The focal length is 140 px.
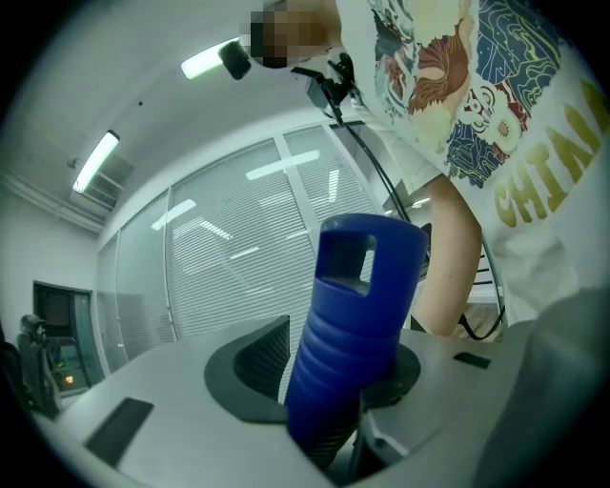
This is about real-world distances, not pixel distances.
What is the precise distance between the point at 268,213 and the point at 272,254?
1.045 feet

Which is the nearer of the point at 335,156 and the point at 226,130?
the point at 335,156

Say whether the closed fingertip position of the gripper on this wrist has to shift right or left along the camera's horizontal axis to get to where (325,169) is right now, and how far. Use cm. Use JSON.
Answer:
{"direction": "right", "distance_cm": 13.5}

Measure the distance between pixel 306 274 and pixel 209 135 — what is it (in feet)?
7.157

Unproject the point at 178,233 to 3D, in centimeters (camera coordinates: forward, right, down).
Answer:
(109.1, -122.4, -11.2)

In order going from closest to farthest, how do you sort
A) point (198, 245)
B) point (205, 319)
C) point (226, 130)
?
point (205, 319) → point (198, 245) → point (226, 130)

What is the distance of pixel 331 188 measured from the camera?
105.5cm

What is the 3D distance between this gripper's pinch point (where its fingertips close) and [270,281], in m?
0.861

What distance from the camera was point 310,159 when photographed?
1151mm

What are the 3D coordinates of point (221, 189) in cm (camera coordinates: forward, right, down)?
(116.0, -79.5, -51.3)

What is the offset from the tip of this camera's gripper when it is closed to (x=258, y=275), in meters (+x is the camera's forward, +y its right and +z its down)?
(0.817, -0.340, 0.156)

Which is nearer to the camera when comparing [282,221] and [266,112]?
[282,221]

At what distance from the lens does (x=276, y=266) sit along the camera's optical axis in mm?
934

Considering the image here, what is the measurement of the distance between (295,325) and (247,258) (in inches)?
21.78

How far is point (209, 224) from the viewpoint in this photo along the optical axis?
107.4cm

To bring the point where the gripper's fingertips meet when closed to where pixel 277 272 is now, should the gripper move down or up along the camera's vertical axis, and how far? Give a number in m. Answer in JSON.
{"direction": "down", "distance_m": 0.126}

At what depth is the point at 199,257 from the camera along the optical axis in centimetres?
100.4

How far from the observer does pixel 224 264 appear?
0.969 m

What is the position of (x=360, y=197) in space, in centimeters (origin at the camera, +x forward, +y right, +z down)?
(101.5, 39.3, -35.3)

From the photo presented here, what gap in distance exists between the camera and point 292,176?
3.652 feet

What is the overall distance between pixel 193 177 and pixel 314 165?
1.334m

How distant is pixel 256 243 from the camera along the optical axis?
0.989 m

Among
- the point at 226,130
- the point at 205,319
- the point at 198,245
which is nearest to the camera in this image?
the point at 205,319

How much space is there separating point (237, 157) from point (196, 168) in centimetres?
52.7

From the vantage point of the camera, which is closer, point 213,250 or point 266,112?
point 213,250

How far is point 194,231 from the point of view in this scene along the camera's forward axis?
107.4 centimetres

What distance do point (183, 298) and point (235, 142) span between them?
1.668 meters
